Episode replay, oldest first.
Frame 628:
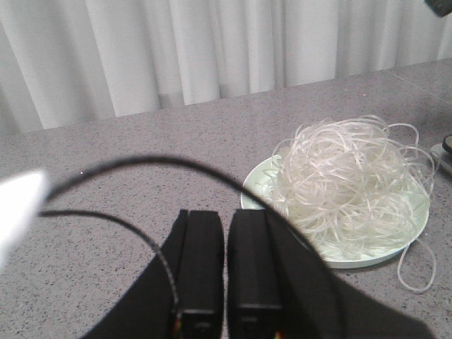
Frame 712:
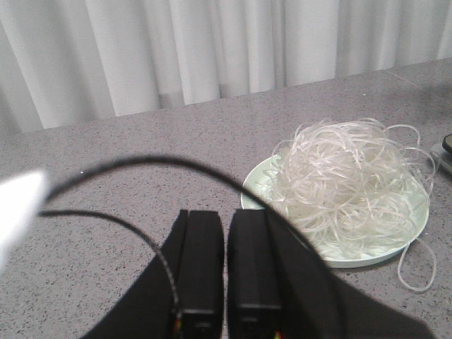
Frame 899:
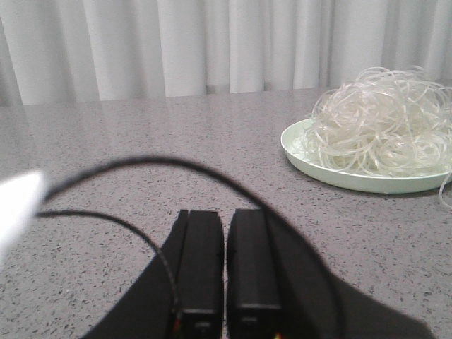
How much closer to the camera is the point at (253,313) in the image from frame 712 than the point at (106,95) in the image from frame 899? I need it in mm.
617mm
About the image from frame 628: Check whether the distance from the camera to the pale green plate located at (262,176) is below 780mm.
yes
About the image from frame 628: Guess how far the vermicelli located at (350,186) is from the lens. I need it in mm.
about 305mm
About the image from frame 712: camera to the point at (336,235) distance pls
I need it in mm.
about 309mm
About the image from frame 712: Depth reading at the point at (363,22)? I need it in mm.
about 676mm
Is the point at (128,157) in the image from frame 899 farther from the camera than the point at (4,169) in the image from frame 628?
no
